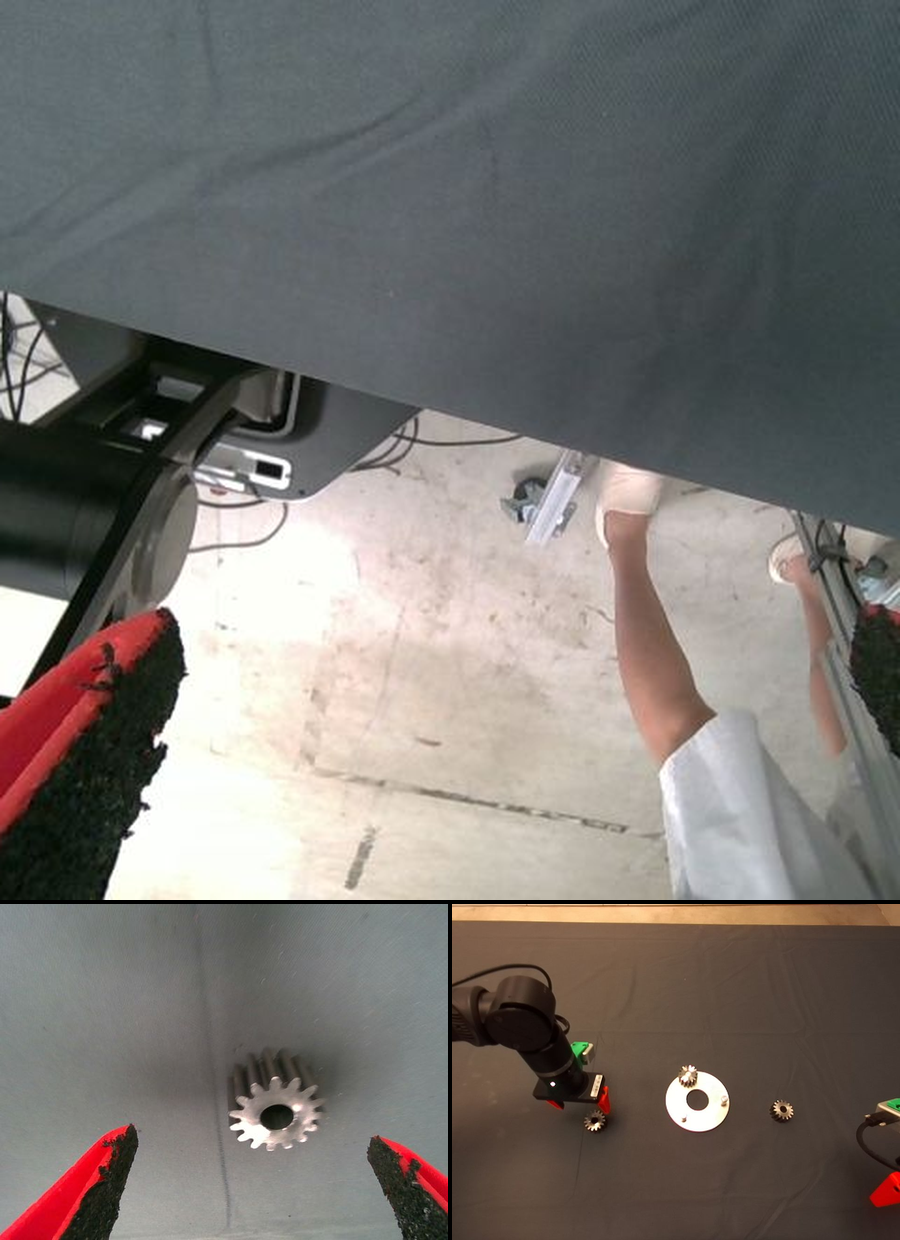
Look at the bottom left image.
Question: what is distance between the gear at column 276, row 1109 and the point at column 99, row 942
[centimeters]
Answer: 9.6 cm

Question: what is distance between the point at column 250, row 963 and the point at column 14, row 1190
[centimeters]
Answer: 20.2 cm

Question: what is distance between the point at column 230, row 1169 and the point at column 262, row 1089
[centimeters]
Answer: 8.5 cm

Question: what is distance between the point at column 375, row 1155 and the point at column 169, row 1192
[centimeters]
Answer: 13.7 cm

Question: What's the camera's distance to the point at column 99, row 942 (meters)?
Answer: 0.099 m

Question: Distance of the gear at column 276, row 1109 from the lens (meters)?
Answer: 0.121 m

